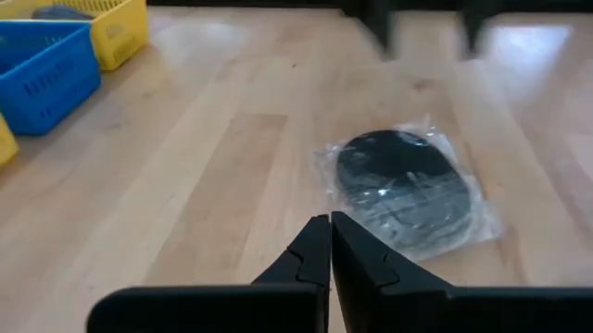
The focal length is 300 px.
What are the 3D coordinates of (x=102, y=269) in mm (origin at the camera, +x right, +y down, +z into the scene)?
(-112, 56, 169)

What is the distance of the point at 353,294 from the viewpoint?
7.5 cm

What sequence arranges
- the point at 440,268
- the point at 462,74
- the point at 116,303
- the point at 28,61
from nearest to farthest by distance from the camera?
the point at 116,303, the point at 440,268, the point at 28,61, the point at 462,74

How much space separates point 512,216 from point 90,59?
1.247 ft

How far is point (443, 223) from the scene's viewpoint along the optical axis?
175 millimetres

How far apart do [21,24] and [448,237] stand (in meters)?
0.416

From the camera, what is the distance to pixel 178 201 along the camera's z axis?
20.3 centimetres

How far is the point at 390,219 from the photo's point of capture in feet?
0.589

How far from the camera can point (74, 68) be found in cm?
27.6

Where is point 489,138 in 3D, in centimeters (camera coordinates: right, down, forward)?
(15.3, -2.6, 23.9)

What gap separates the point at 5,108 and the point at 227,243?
0.686 ft

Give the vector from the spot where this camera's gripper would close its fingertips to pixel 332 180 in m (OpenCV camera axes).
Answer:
(0.013, -0.012, 0.102)

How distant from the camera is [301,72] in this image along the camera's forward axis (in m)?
0.329

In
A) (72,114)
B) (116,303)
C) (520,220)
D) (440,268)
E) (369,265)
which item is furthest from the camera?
(72,114)

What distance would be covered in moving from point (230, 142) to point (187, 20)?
0.334 metres

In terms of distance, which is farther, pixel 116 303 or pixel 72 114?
pixel 72 114

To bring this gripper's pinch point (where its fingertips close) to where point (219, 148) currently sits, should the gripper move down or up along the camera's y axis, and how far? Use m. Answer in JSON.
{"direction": "up", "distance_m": 0.037}

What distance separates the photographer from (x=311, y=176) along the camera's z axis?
215 millimetres

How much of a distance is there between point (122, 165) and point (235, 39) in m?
0.251

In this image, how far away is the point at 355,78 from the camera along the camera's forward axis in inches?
12.47

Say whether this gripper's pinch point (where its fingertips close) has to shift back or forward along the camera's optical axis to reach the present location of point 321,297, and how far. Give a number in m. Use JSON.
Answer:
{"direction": "back", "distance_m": 0.072}

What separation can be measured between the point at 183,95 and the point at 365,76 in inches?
7.47

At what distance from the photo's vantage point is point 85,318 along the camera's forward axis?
150 mm

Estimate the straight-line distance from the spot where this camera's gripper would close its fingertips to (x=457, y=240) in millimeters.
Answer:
104

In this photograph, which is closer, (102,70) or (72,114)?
(72,114)

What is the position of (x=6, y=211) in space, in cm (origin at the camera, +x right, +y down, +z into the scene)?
(-19.8, 2.7, 20.1)

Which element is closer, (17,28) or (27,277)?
(27,277)
